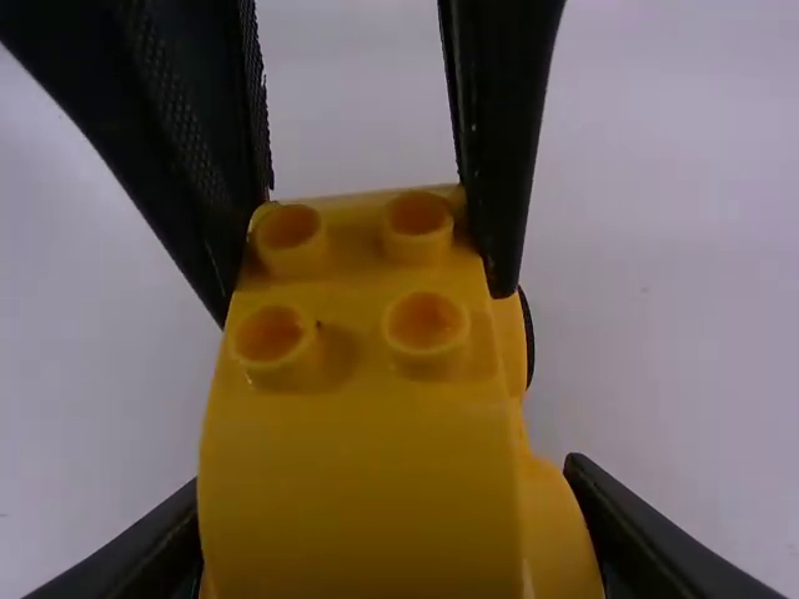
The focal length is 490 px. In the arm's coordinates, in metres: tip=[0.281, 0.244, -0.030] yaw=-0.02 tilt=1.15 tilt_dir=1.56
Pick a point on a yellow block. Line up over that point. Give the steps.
Yellow block: pixel (365, 461)
Spot straight below the gripper: (404, 484)
Error right in the image ≈ -0.003 m
Error up in the image ≈ -0.014 m, ignoring height (the point only appears above the landing spot because of the viewpoint)
Image right, in the arm's axes = (cos(yaw), sin(yaw)) = (cos(-0.02), sin(-0.02)) = (1.000, -0.020)
Image up, in the arm's axes = (-sin(yaw), cos(yaw)) = (0.020, 1.000)
Move = error right × image right + error up × image up = -0.003 × (1.000, -0.020) + (-0.014) × (0.020, 1.000) = (-0.003, -0.014) m
Goal = tip + move = (0.281, 0.244) + (-0.003, -0.014) = (0.278, 0.230) m
Length of the move = √((-0.003)² + (-0.014)²) = 0.014 m
Lined up before the move (within 0.02 m)? 0.014 < 0.02, so yes
